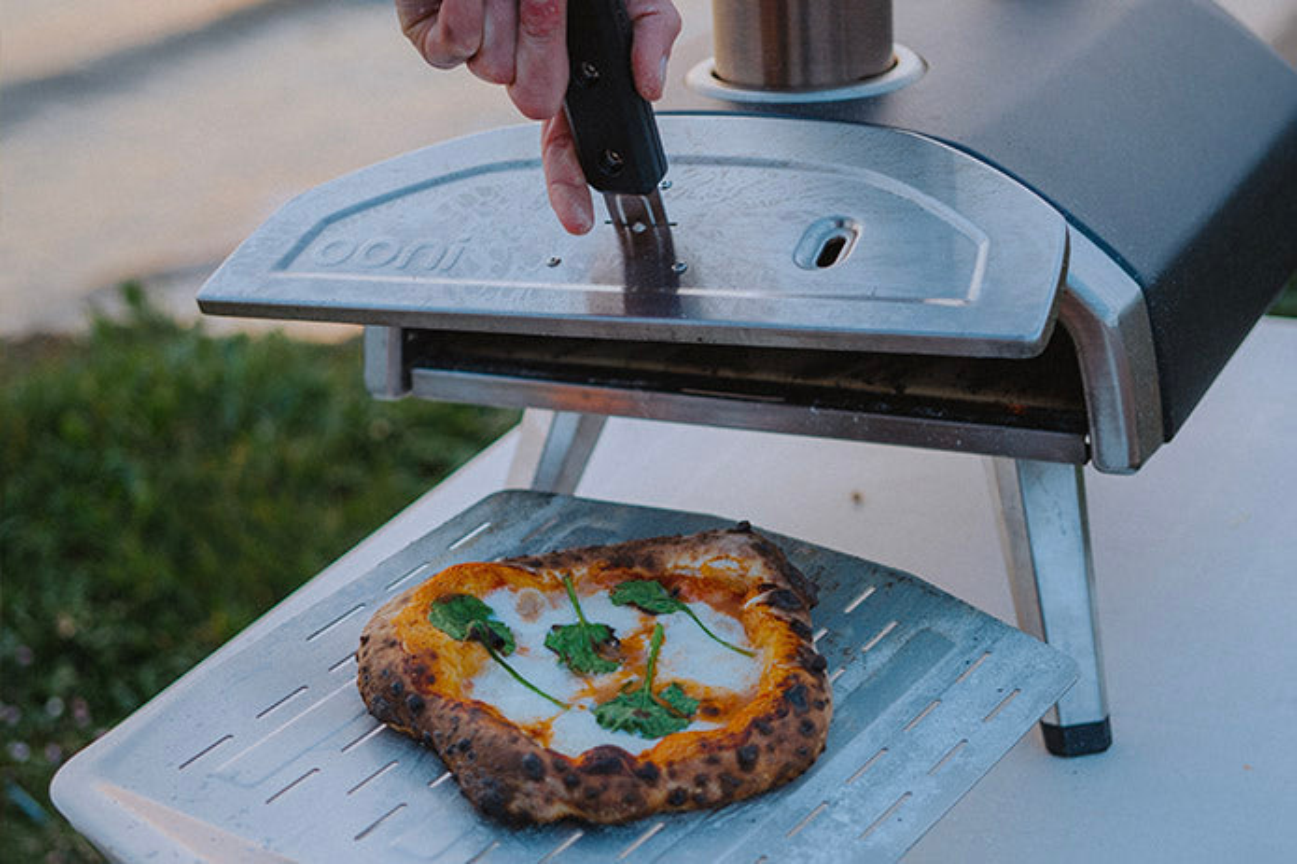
**Question:** What would a ruler say the oven leg located at column 1057, row 590 is, lengthwise? No need to be exact.
**Answer:** 15 centimetres

**Question:** What's the depth to the oven leg located at column 1057, row 590? No need to be exact.
**Answer:** 122 centimetres

**Question:** I want to know how far the oven leg located at column 1057, row 590 is from the cooked pizza located at column 607, row 676. No need to be exact.
**Answer:** 26 centimetres

**Question:** Need to know how long the charred pizza crust located at column 614, row 769 is before moving on. No need to be exact.
**Answer:** 20 centimetres

**Question:** Please, the length of the cooked pizza located at column 607, row 676? No need to be exact.
**Answer:** 22 centimetres

**Question:** width of the oven leg located at column 1057, row 590? No need to be exact.
**Answer:** 4 centimetres

**Question:** What's the physical length of the melted mozzarella located at column 571, row 689? No need to be exact.
**Answer:** 14 centimetres

